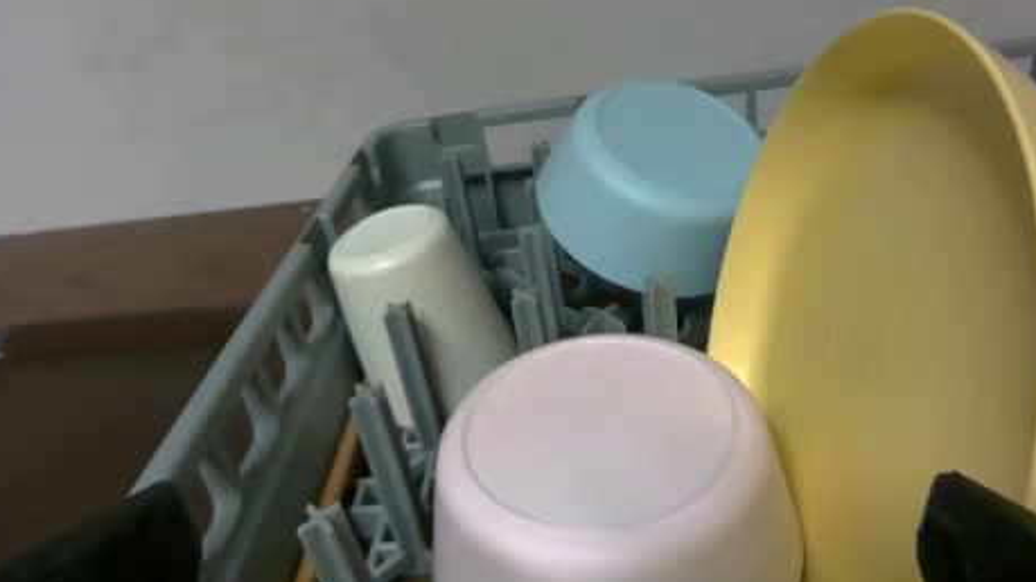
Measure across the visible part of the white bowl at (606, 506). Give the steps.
True span: about 10.3 cm
Edges: (434, 509), (795, 509)
Span in the image = 795 - 434 = 361 px
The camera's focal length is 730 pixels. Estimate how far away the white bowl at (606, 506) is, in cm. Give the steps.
Depth = focal length * true span / span in the image = 730 * 10.3 / 361 = 20.8 cm
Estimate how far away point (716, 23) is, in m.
0.553
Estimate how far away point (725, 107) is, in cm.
37.0
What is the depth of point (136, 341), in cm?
48.2
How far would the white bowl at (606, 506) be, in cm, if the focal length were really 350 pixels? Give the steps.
Depth = focal length * true span / span in the image = 350 * 10.3 / 361 = 10.0 cm
